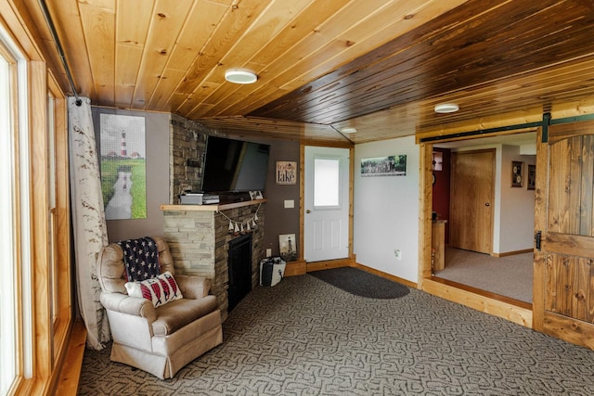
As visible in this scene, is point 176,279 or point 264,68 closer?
point 264,68

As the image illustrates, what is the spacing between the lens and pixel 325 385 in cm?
247

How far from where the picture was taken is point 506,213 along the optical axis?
6344 millimetres

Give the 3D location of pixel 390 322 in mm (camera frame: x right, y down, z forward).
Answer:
(969, 1292, 3576)

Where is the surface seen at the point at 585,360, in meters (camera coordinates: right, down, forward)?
(2.37, 1.33, 2.83)

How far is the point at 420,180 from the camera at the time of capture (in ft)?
15.4

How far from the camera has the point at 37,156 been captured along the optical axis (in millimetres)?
1948

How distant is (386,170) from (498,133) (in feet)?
5.79

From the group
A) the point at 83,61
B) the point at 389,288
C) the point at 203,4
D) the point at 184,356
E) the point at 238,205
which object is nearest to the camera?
the point at 203,4

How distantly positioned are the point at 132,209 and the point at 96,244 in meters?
0.48

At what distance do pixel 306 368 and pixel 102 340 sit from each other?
182 cm

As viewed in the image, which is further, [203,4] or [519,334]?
[519,334]

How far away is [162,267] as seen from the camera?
10.6ft

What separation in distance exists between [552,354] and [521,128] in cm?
211

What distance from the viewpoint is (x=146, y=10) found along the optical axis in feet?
4.72

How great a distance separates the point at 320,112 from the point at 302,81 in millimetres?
1088

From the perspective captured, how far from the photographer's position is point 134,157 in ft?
10.9

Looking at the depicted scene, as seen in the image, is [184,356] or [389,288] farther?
[389,288]

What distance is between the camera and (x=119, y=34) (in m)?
1.66

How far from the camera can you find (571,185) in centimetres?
314

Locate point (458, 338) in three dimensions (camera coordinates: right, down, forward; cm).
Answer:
(150, 131, 320)

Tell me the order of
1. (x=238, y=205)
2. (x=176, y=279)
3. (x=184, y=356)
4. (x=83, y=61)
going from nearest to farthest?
(x=83, y=61) < (x=184, y=356) < (x=176, y=279) < (x=238, y=205)

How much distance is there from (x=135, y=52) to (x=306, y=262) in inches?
166
